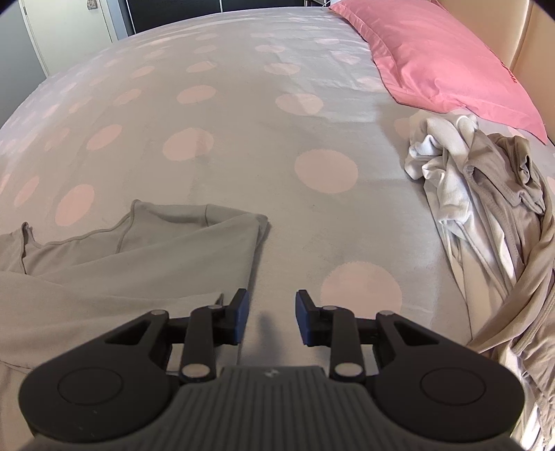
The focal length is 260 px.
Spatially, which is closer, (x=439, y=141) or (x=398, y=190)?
(x=439, y=141)

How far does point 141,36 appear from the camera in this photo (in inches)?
31.34

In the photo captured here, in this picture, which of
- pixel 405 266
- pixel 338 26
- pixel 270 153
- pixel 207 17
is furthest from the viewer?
pixel 207 17

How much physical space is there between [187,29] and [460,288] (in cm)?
111.4

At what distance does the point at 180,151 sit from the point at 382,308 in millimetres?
295

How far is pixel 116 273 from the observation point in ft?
0.727

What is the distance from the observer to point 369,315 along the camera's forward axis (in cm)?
19.8

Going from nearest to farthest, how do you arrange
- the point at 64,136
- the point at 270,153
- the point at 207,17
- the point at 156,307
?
the point at 156,307 → the point at 270,153 → the point at 64,136 → the point at 207,17

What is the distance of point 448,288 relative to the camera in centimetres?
20.4

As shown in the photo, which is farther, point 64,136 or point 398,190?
point 64,136

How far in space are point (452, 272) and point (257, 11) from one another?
4.018 ft

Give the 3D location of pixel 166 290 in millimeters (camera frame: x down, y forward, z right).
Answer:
(51, 213, -94)

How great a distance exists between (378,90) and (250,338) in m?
0.450

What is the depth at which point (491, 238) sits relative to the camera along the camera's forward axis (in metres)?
0.168

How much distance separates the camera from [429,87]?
0.373 metres

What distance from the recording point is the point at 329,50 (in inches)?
20.00

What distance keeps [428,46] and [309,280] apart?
55.2 centimetres

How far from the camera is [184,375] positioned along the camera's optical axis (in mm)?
54

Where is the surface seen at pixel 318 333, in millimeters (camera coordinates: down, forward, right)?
(38, 93, 18)

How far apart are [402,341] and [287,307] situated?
0.144 metres

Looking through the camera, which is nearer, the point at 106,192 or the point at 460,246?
the point at 460,246

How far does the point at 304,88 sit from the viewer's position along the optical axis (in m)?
0.391

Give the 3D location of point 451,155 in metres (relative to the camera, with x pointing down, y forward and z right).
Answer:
(-0.075, 0.198, 0.172)
